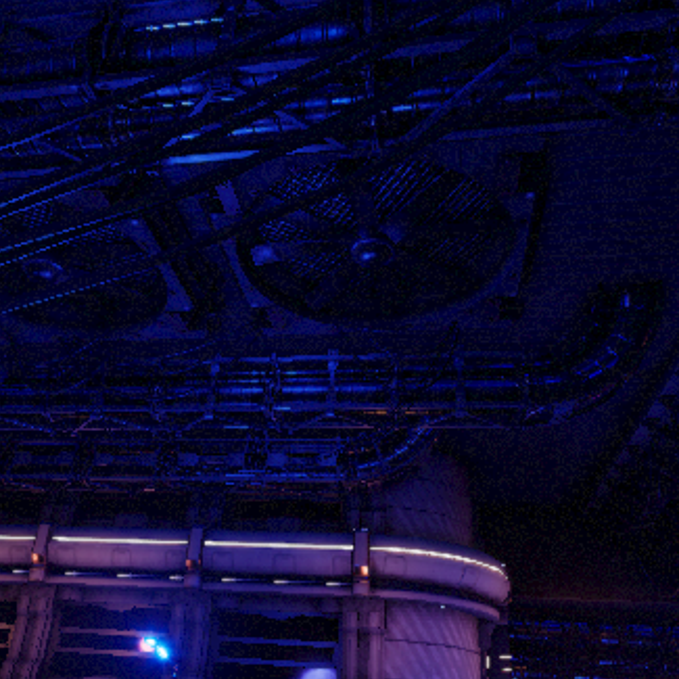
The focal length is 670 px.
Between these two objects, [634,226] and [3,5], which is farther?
[634,226]

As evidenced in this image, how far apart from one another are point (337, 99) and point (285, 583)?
614 inches

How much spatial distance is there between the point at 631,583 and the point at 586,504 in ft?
11.0

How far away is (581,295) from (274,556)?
35.6 ft

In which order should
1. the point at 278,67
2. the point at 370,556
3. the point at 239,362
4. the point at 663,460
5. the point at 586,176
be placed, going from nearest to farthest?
the point at 278,67 → the point at 586,176 → the point at 239,362 → the point at 370,556 → the point at 663,460

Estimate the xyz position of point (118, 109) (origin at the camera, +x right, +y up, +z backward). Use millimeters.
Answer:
(-2172, 2233, -6415)

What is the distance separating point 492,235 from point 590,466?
553 inches

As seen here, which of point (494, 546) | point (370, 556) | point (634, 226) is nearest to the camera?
point (634, 226)

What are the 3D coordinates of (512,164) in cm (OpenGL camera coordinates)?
(230, 235, -922)

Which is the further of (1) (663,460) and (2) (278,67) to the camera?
(1) (663,460)

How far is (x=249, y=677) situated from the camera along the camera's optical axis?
1843 centimetres

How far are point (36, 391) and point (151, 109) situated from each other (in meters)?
10.0

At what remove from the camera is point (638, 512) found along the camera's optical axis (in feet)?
75.6

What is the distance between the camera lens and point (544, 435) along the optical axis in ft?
68.2

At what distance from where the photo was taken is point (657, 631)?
27.7 metres

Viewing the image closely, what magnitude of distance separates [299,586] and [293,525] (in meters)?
1.97

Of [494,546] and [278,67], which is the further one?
[494,546]

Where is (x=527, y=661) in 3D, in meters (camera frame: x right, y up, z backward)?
(7.86, -13.63, -28.65)

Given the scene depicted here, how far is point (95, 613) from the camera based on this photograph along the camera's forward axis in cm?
1981

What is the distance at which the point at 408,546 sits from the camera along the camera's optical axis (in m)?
18.7

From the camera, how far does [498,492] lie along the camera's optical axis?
84.6 feet

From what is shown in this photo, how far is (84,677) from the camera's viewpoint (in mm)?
18565

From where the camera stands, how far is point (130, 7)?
21.2ft
